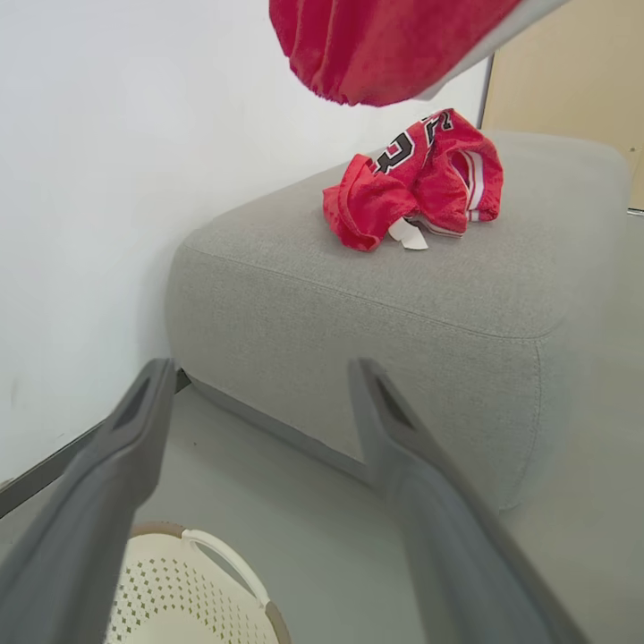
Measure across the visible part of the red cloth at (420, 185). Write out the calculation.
Actual size ≈ 21.7 cm
Edge pixels: (330, 226), (496, 152)
Apparent size = sqrt((496 - 330)^2 + (226 - 152)^2) = 182 px
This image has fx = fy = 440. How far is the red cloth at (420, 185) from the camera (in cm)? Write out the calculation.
Distance from the camera = focal length * actual size / apparent size = 440 * 21.7 / 182 = 52.5 cm
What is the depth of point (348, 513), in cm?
59.9
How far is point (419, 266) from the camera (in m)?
0.476
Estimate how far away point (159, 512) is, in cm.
60.8
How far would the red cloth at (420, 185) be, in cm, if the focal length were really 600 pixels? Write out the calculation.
Distance from the camera = focal length * actual size / apparent size = 600 * 21.7 / 182 = 71.5 cm
